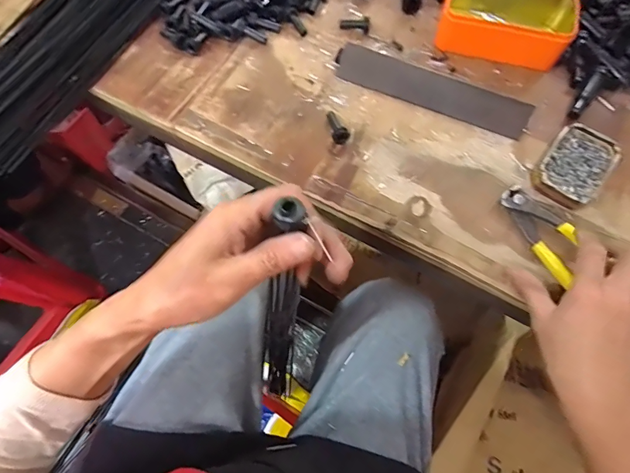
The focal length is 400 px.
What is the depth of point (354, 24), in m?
0.481
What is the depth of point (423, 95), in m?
0.445
